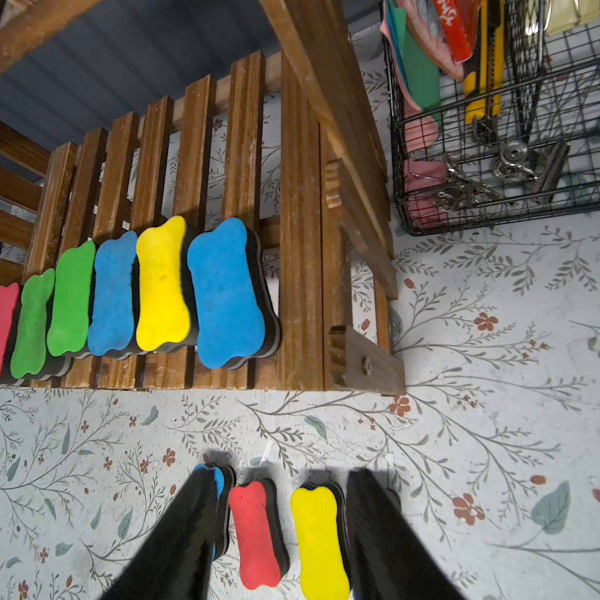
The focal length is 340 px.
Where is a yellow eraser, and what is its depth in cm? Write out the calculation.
Location: (323, 578)
Edge pixels: (298, 546), (339, 541)
Apparent span = √((339 - 298)² + (546 - 541)²) = 41 px
Real span ≈ 3.2 cm
Depth = focal length × real span / apparent span = 340 × 3.2 / 41 = 26.5 cm
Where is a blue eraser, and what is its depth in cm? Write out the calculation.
Location: (117, 303)
Edge pixels: (110, 354), (121, 236)
Apparent span = √((121 - 110)² + (354 - 236)²) = 119 px
Real span ≈ 7.2 cm
Depth = focal length × real span / apparent span = 340 × 7.2 / 119 = 20.6 cm
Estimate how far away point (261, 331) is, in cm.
15.9
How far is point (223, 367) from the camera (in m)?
0.167
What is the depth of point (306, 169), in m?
0.192
